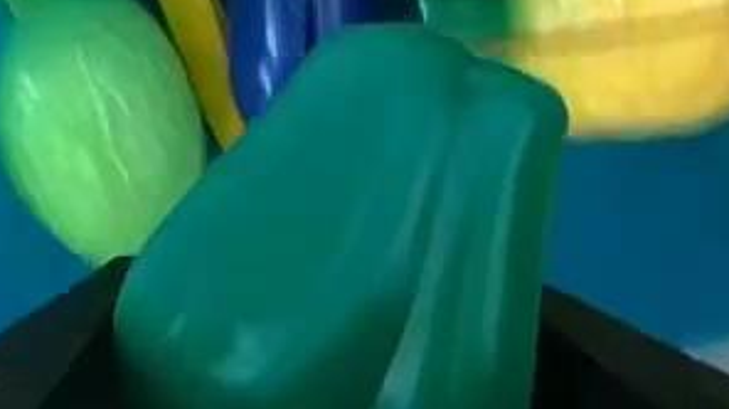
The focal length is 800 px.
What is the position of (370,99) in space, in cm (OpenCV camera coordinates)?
(0.0, -1.2, 9.0)

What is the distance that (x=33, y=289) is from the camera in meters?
0.283

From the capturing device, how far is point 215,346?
0.270 ft

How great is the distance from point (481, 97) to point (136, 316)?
0.044m

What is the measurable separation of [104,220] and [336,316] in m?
0.119

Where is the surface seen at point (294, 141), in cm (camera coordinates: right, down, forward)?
(-0.8, -0.7, 9.0)

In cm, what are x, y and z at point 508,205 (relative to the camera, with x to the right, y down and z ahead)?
(1.5, 0.0, 8.8)

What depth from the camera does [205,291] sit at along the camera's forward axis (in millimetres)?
84

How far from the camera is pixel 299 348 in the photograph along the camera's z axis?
0.270 feet

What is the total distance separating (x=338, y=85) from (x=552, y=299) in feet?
0.112

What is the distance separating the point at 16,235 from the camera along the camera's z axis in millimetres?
270

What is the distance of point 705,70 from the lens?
0.614 ft

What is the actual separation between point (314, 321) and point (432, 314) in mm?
12

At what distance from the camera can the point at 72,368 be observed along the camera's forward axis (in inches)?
2.82

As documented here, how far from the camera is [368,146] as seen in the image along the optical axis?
0.088m

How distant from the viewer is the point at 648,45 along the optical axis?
0.603 feet

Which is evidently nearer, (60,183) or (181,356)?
(181,356)

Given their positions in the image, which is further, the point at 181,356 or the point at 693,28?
the point at 693,28

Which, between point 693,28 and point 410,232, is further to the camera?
point 693,28

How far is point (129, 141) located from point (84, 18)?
3.1cm

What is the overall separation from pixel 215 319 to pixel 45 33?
12.3 cm
